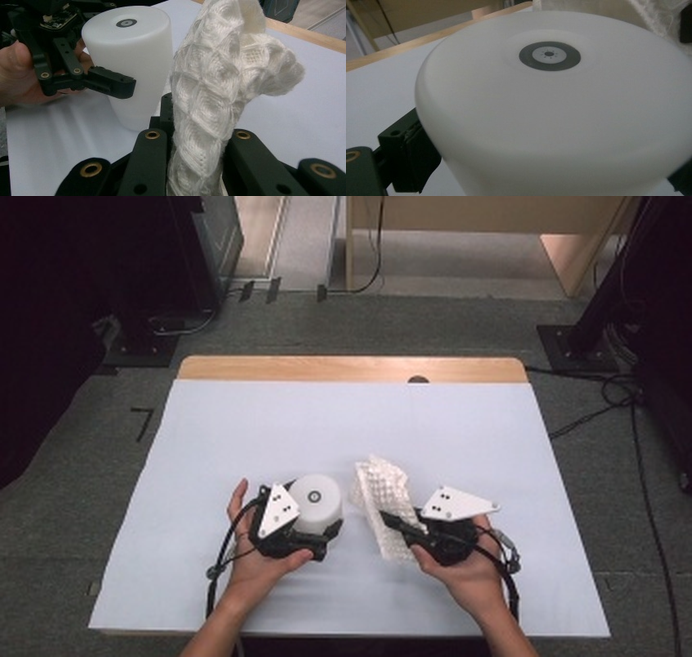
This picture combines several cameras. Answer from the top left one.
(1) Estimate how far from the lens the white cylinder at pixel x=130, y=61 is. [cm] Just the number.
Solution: 16.0
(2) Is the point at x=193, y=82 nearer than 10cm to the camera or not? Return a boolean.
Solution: True
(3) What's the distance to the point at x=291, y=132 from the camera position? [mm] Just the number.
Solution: 209
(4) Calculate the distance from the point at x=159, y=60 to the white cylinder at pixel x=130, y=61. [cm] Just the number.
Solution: 2.9
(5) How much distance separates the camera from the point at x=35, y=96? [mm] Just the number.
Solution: 240
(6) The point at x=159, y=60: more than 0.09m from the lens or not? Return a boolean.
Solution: True
